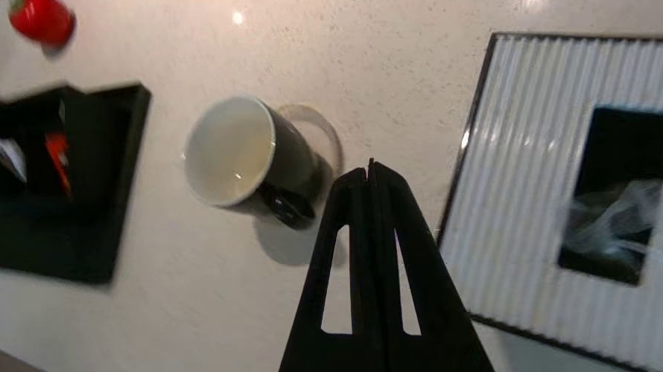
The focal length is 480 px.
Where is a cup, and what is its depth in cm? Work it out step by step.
Pixel: (252, 162)
Opposite edges: (187, 139), (319, 175)
Apparent size = √((319 - 187)² + (175 - 139)²) = 137 px
Physical size ≈ 11.3 cm
Distance from the camera = focal length × physical size / apparent size = 480 × 11.3 / 137 = 39.6 cm
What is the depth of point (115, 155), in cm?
55.8
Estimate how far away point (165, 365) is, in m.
0.471
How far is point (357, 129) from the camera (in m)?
0.425
